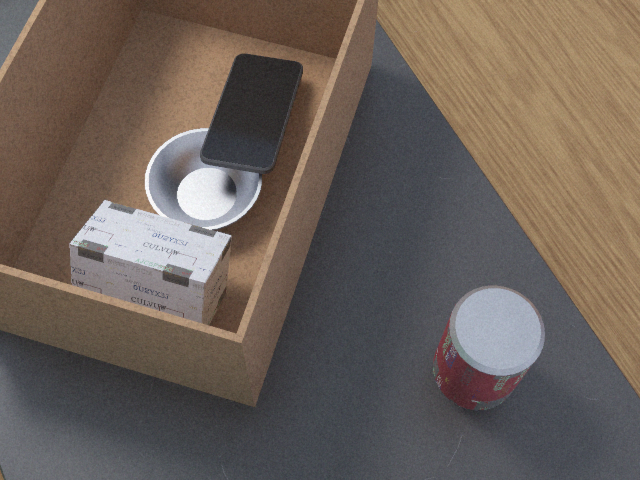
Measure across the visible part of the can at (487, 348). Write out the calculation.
Actual size ≈ 6.9 cm
Edges: (446, 327), (528, 369)
Size in the image = √((528 − 446)² + (369 − 327)²) = 92 px
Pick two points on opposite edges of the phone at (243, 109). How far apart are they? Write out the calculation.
Actual size ≈ 7.1 cm
Edges: (218, 102), (287, 123)
Size in the image = √((287 − 218)² + (123 − 102)²) = 72 px
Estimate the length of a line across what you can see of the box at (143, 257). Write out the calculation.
Actual size ≈ 13.5 cm
Edges: (75, 237), (226, 282)
Size in the image = √((226 − 75)² + (282 − 237)²) = 158 px
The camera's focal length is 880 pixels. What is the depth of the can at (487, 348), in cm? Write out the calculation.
Distance from the camera = focal length × actual size / size in the image = 880 × 6.9 / 92 = 66.0 cm
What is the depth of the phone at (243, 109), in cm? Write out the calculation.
Distance from the camera = focal length × actual size / size in the image = 880 × 7.1 / 72 = 86.8 cm
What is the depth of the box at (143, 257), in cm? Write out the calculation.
Distance from the camera = focal length × actual size / size in the image = 880 × 13.5 / 158 = 75.2 cm
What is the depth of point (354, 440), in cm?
75.4
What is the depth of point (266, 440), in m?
0.753
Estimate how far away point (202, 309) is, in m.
0.735
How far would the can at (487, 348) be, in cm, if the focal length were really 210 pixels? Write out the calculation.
Distance from the camera = focal length × actual size / size in the image = 210 × 6.9 / 92 = 15.8 cm
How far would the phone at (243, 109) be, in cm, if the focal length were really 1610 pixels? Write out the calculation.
Distance from the camera = focal length × actual size / size in the image = 1610 × 7.1 / 72 = 158.8 cm
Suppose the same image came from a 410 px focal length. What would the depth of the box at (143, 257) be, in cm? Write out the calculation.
Distance from the camera = focal length × actual size / size in the image = 410 × 13.5 / 158 = 35.0 cm
